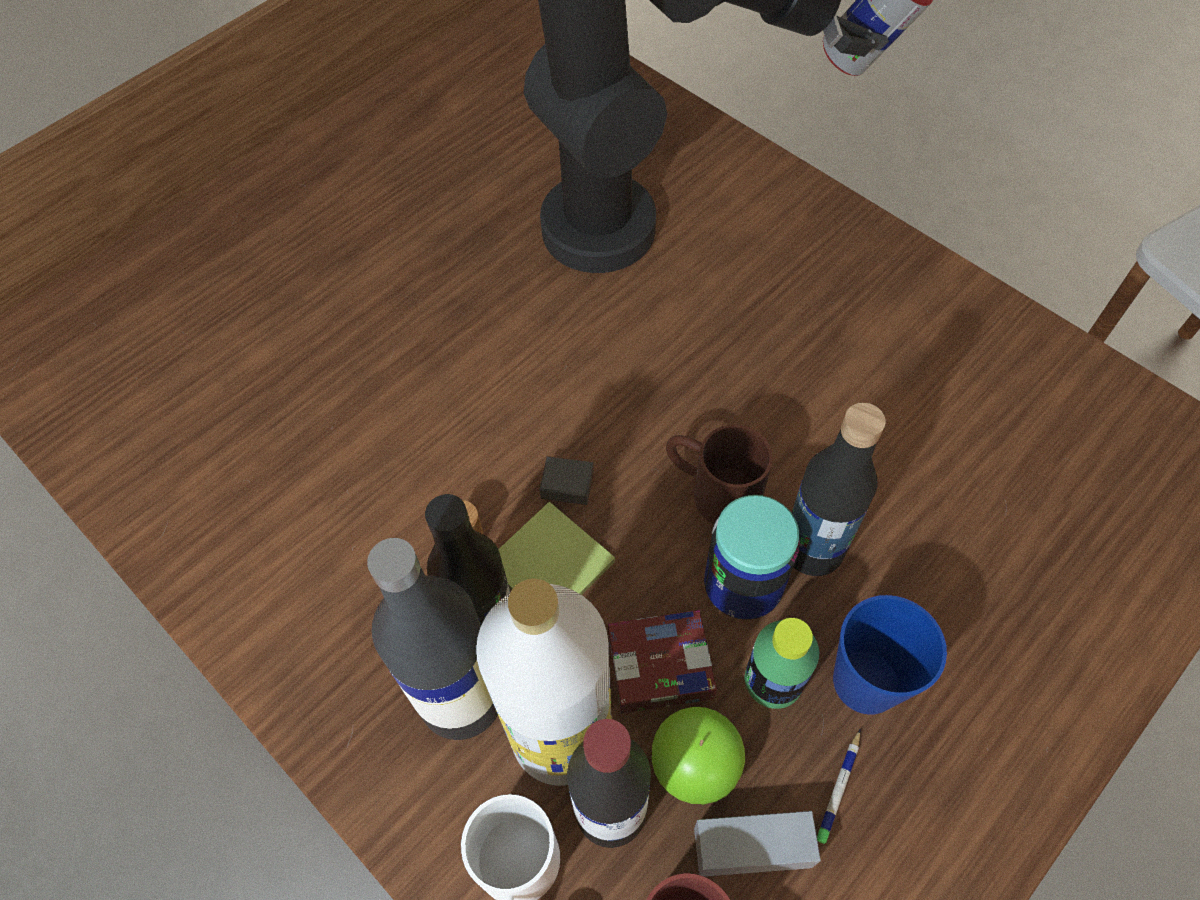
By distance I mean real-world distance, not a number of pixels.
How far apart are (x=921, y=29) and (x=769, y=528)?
6.393ft

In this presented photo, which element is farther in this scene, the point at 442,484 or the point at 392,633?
the point at 442,484

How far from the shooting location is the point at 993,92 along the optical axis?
2.204 m

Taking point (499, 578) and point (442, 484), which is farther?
point (442, 484)

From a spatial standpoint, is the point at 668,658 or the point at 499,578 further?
the point at 668,658

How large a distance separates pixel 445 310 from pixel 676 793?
0.579 m

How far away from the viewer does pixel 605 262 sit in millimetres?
1090

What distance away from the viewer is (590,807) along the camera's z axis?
678mm

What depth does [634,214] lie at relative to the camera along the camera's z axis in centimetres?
110.7

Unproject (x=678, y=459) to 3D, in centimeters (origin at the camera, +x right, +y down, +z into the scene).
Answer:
(7.7, 0.9, 94.9)

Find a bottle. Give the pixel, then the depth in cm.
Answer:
[545,673], 60.9 cm

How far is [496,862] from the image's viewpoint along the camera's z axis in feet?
2.603

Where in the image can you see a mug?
(726, 462)

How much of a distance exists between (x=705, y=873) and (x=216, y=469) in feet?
2.003

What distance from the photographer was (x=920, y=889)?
780mm

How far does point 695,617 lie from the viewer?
34.20 inches

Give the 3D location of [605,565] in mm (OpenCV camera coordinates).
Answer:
(5, 109, 918)

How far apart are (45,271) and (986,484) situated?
1051 millimetres

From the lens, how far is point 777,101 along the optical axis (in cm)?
220.4
